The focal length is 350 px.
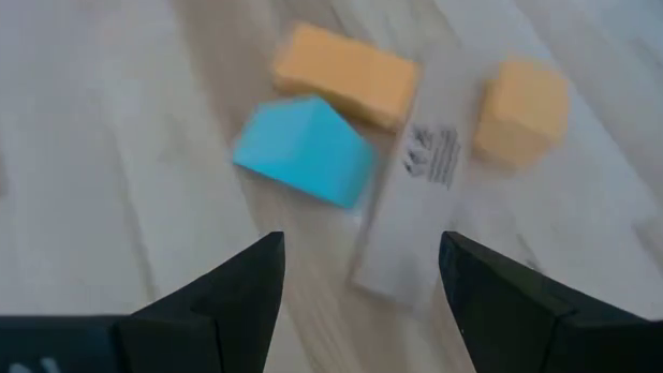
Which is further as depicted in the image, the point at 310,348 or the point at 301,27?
the point at 301,27

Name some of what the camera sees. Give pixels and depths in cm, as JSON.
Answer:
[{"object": "orange cube", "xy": [521, 112], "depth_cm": 13.4}, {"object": "teal block", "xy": [305, 152], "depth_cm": 12.8}, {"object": "tan plank", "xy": [420, 187], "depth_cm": 15.3}, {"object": "orange block", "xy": [347, 73], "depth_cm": 15.3}]

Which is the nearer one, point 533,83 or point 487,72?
point 533,83

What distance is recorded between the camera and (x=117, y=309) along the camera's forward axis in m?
0.128

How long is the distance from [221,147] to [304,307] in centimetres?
7.6

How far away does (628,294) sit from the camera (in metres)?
0.143

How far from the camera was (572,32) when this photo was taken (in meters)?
0.188

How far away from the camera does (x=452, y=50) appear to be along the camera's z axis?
179 mm

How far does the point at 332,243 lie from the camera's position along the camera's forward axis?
0.142 metres

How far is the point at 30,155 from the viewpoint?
146 mm

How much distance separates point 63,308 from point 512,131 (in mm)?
182

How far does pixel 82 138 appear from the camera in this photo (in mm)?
150

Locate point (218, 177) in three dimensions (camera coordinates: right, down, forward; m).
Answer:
(-0.048, -0.004, 0.148)

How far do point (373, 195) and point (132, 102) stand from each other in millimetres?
117

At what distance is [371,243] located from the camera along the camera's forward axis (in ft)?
0.469

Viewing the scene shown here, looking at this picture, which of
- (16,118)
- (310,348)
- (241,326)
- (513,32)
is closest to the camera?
(241,326)

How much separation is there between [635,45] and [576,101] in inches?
2.20

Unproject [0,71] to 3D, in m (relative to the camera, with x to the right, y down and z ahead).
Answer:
(-0.152, -0.053, 0.158)
